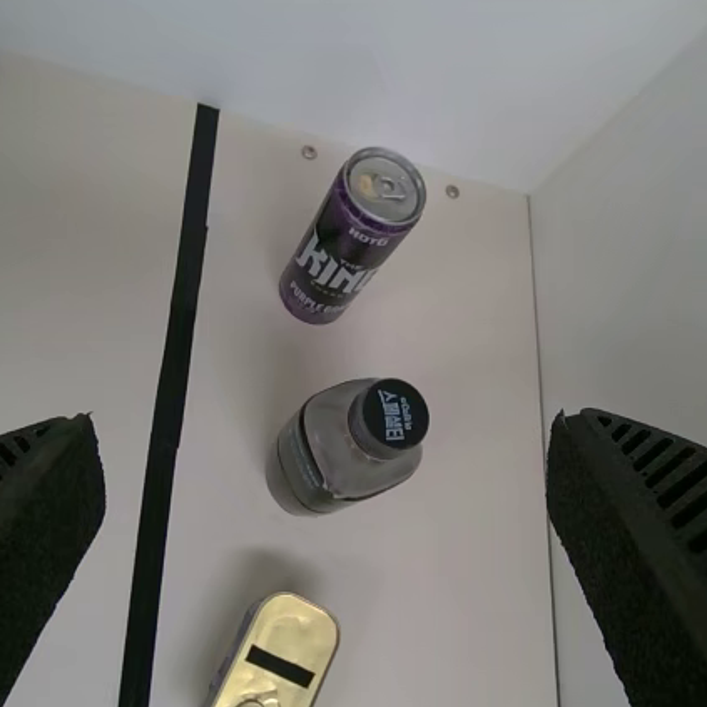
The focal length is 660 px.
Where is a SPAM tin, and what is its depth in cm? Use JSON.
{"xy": [271, 684], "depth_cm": 38.8}
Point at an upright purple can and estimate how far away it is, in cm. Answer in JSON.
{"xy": [338, 256], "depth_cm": 42.8}
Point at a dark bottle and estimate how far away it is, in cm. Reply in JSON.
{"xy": [331, 458], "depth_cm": 35.8}
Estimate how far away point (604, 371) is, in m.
0.516
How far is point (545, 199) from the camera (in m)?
0.628
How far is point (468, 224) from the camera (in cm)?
61.5
